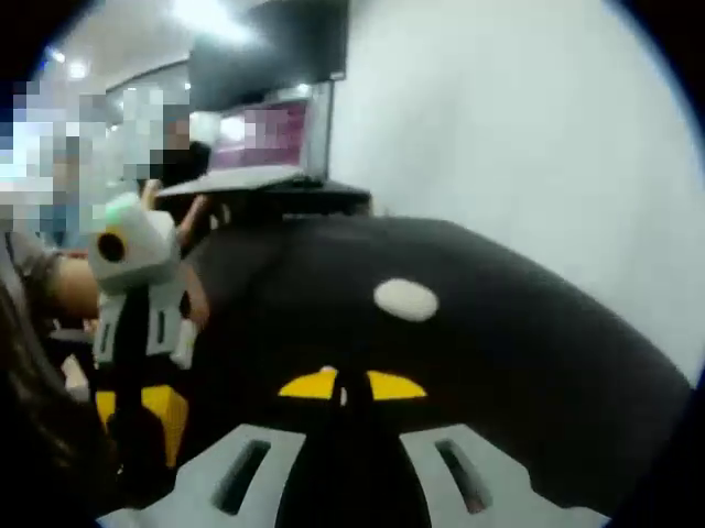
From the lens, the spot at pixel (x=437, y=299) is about 25.8 cm away.
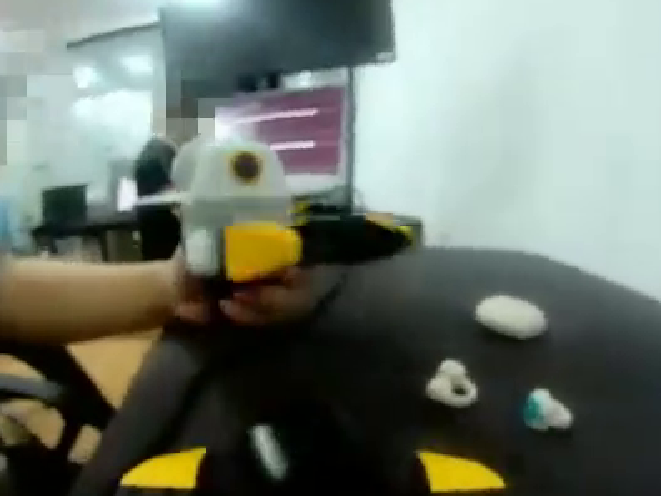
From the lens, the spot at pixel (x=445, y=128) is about 113.1 cm away.
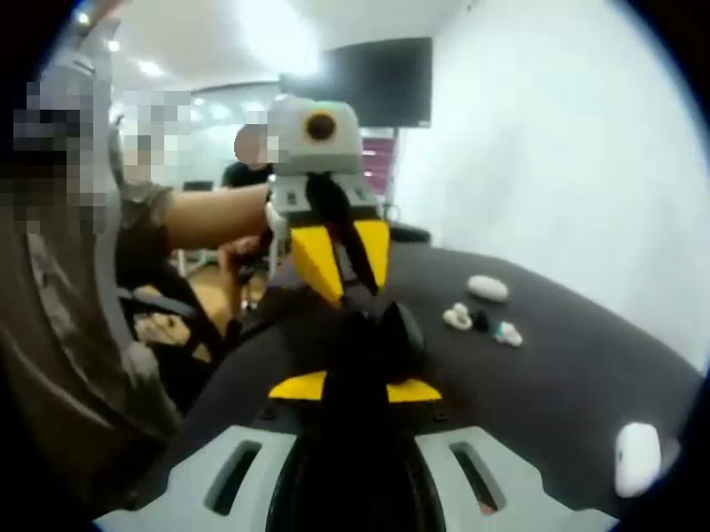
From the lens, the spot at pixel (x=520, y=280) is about 43.9 cm away.
